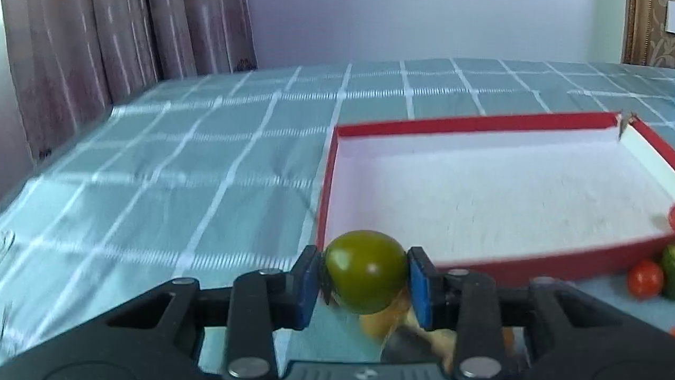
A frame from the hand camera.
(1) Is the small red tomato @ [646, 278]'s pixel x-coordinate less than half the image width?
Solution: no
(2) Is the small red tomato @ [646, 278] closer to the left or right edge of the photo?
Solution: right
